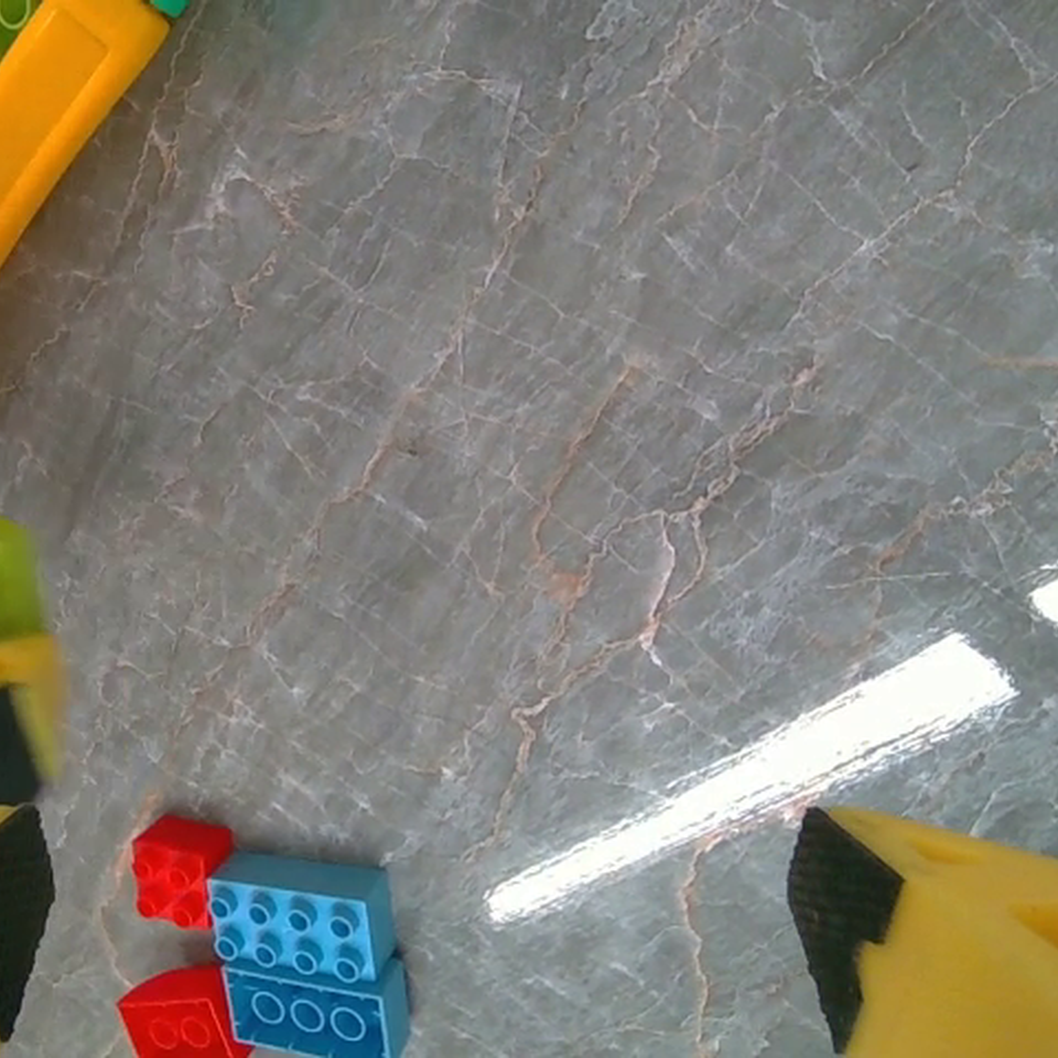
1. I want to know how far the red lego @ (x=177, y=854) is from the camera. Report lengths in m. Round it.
~0.31 meters
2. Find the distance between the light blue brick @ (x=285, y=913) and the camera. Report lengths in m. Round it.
~0.30 meters
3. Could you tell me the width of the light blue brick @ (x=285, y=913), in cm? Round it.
~4 centimeters
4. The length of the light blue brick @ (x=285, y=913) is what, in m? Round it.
~0.07 meters
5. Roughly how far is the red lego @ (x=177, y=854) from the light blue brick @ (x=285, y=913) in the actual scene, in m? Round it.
~0.05 meters
